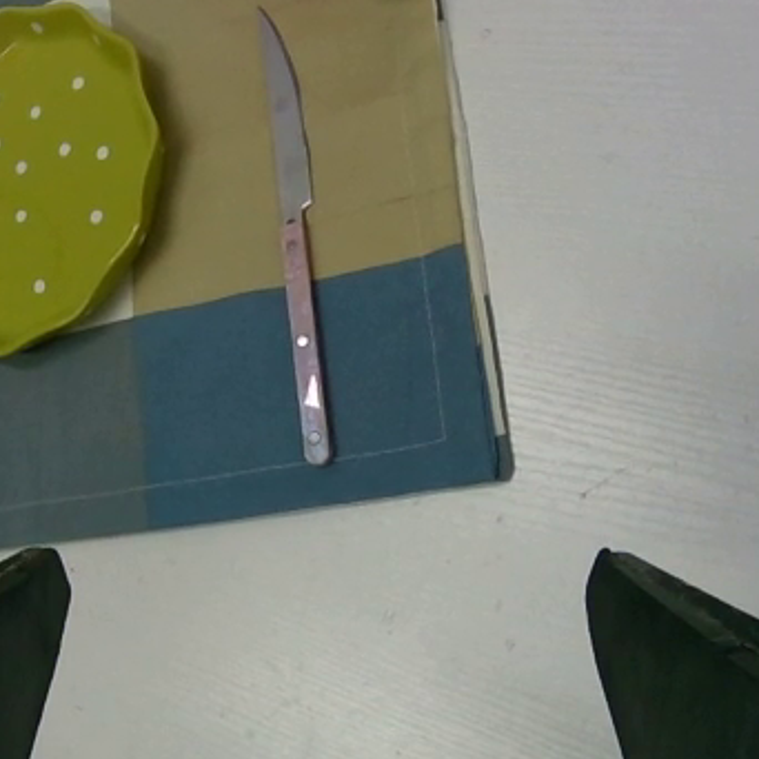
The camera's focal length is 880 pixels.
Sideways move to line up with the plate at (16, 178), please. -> Probably 17.0 cm to the left.
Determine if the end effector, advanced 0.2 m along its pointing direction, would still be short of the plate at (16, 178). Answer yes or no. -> Yes.
